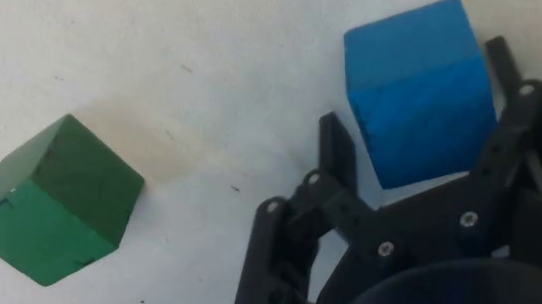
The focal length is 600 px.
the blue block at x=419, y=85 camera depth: 21.1 cm
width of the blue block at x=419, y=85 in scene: 4.8 cm
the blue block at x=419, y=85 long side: 6.7 cm
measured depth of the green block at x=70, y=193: 26.1 cm
